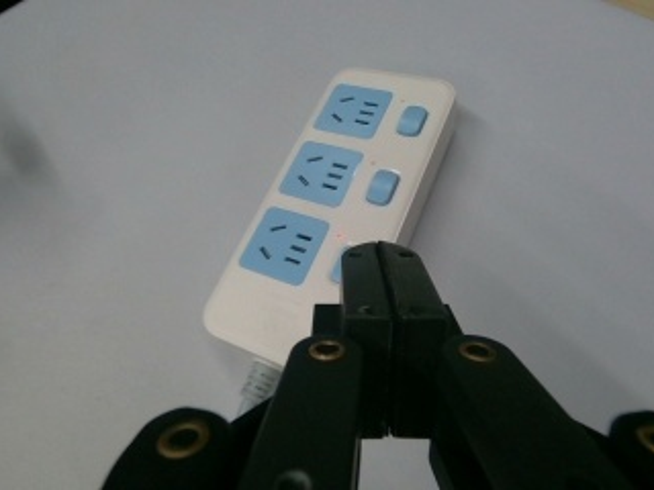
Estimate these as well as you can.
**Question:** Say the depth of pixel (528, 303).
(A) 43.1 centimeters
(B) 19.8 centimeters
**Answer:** (B)

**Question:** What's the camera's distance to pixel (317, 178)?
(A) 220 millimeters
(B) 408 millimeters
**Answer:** (A)

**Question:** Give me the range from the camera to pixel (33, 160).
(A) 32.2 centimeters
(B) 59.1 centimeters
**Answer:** (A)

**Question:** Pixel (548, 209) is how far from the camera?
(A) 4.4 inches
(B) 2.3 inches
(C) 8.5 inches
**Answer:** (C)

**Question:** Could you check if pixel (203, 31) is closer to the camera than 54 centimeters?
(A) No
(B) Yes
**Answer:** (B)

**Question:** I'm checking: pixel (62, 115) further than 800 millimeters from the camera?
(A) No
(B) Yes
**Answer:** (A)

